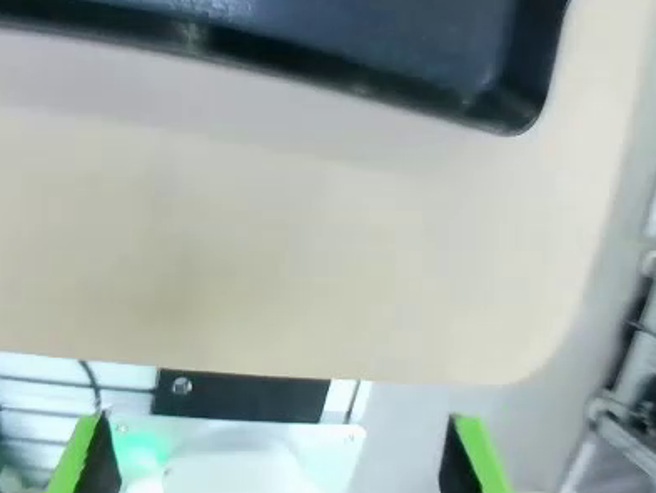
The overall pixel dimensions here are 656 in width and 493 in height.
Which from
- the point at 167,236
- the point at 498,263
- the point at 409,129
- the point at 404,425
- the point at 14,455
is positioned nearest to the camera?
the point at 167,236

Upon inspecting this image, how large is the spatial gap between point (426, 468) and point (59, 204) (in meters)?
1.622

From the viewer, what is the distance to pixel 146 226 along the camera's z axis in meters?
0.291

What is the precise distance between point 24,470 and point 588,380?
1.753 meters

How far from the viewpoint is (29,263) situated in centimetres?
27.4

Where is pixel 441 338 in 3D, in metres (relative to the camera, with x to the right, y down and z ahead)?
(0.073, 0.058, 0.379)

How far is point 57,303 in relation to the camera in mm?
285

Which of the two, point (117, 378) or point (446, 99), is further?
point (117, 378)

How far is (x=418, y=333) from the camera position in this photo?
371 millimetres

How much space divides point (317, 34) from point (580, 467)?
2.051m

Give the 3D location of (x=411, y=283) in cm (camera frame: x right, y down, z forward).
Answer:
(5.0, 2.2, 35.8)

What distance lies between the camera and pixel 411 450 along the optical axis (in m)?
1.642

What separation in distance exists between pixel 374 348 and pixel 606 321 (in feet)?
5.329

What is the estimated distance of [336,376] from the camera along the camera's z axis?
35.8 cm

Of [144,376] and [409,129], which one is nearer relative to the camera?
[409,129]

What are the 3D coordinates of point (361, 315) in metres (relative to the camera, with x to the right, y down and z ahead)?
(0.020, 0.040, 0.352)

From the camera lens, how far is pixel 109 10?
25.0cm

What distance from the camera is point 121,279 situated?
0.966ft

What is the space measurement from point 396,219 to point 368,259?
0.028 m

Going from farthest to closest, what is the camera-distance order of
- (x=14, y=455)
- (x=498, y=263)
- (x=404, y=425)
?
(x=404, y=425) > (x=14, y=455) > (x=498, y=263)

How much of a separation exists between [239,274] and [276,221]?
0.034m

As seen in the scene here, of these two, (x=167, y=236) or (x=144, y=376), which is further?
(x=144, y=376)

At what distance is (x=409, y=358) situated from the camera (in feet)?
1.230
